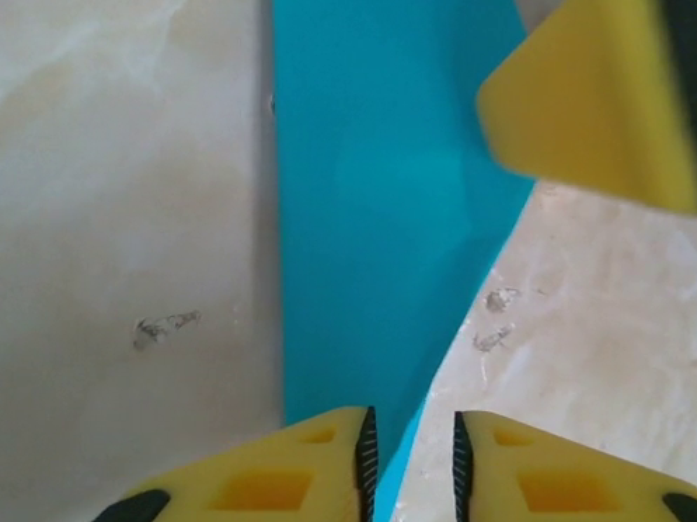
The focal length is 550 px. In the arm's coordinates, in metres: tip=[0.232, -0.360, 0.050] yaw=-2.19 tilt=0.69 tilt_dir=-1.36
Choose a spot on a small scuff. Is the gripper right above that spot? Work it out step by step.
Small scuff: pixel (150, 331)
Where the gripper would land: (342, 393)
Error right in the picture ~ -0.038 m
Error up in the picture ~ 0.016 m
Picture right, in the arm's axes = (cos(yaw), sin(yaw)) = (cos(-2.19), sin(-2.19)) = (-0.580, -0.814)
Picture up, in the arm's axes = (-sin(yaw), cos(yaw)) = (0.814, -0.580)
Move = error right * picture right + error up * picture up = -0.038 * (-0.580, -0.814) + 0.016 * (0.814, -0.580) = (0.035, 0.022) m
New position = tip + move = (0.232, -0.360) + (0.035, 0.022) = (0.267, -0.338) m
Distance to move = sqrt(0.035**2 + 0.022**2) = 0.041 m
Lined up (within 0.02 m)? 0.041 >= 0.02, so no
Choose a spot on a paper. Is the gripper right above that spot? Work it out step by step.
Paper: pixel (397, 18)
Where the gripper would land: (342, 393)
Error right in the picture ~ 0.012 m
Error up in the picture ~ 0.086 m
Picture right, in the arm's axes = (cos(yaw), sin(yaw)) = (cos(-2.19), sin(-2.19)) = (-0.580, -0.814)
Picture up, in the arm's axes = (-sin(yaw), cos(yaw)) = (0.814, -0.580)
Move = error right * picture right + error up * picture up = 0.012 * (-0.580, -0.814) + 0.086 * (0.814, -0.580) = (0.063, -0.060) m
New position = tip + move = (0.232, -0.360) + (0.063, -0.060) = (0.295, -0.420) m
Distance to move = sqrt(0.063**2 + (-0.060)**2) = 0.087 m
Lined up (within 0.02 m)? 0.087 >= 0.02, so no
